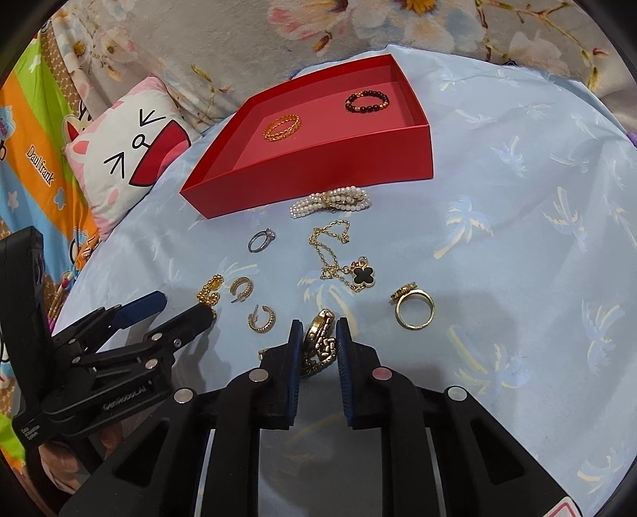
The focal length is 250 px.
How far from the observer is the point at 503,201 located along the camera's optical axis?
0.136 m

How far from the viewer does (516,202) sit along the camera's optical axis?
0.433 feet

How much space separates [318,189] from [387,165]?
62 mm

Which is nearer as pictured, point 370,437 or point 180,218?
point 370,437

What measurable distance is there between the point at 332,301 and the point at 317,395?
55mm

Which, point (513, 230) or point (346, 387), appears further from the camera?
point (513, 230)

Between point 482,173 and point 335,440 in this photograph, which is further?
point 482,173

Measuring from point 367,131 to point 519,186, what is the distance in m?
0.166

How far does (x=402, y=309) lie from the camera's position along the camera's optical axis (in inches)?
4.88

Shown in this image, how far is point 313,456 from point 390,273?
0.108m

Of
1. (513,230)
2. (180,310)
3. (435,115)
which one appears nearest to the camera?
(513,230)

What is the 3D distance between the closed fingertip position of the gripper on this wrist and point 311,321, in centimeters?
1.3

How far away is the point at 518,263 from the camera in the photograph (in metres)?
0.109

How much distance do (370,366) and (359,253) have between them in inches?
3.37

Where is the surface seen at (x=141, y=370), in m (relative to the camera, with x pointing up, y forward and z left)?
(-0.049, 0.086, 0.084)

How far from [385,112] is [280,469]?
0.336 meters

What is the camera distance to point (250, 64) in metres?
0.373

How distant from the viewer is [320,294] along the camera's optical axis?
0.486ft

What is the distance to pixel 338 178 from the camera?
0.619 ft

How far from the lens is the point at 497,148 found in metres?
0.162

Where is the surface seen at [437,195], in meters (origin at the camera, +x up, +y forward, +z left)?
(0.052, 0.161, -0.086)

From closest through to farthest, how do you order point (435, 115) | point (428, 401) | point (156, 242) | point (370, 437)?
point (428, 401) → point (370, 437) → point (435, 115) → point (156, 242)

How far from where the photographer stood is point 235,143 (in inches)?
12.05

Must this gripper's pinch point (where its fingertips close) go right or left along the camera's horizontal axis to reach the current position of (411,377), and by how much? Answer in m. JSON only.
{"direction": "right", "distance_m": 0.042}

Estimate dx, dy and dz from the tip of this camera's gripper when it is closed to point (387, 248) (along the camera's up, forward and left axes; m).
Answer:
(0.048, 0.022, -0.041)

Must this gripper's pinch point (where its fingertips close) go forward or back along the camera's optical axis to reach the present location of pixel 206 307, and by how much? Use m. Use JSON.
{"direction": "forward", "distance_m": 0.026}

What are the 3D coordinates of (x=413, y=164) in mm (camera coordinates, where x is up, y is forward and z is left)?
(77, 165, -70)
